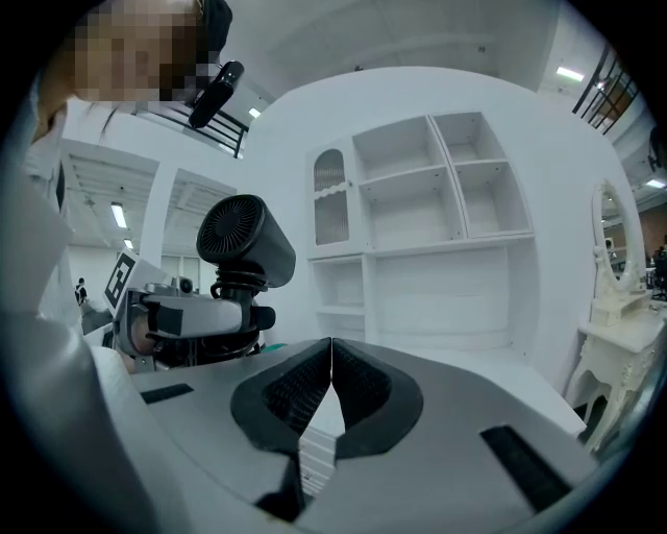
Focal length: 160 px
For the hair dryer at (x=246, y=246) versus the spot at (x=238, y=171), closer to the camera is the hair dryer at (x=246, y=246).
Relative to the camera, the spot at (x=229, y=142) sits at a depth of 173.6 cm.
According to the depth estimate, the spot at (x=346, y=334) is 90.6 cm from the camera.
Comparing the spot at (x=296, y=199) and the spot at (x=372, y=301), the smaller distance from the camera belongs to the spot at (x=372, y=301).
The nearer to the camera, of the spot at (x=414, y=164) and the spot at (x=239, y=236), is the spot at (x=239, y=236).
